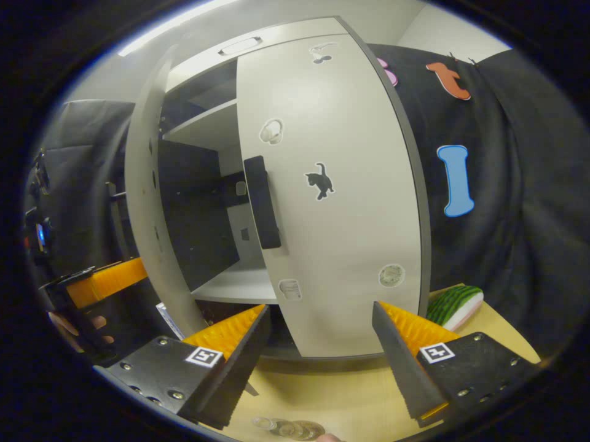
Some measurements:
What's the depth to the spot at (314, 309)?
I'd say 31.6 cm.
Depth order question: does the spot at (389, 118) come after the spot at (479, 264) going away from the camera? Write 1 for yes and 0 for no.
0
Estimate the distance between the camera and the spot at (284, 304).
Roughly 32.8 cm.
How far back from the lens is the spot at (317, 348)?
Approximately 34.2 cm.
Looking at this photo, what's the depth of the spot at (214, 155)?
It's 61.4 cm away.
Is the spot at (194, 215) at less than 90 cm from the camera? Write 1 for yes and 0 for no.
1
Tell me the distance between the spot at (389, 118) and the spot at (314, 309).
Around 37.8 cm, point to point.
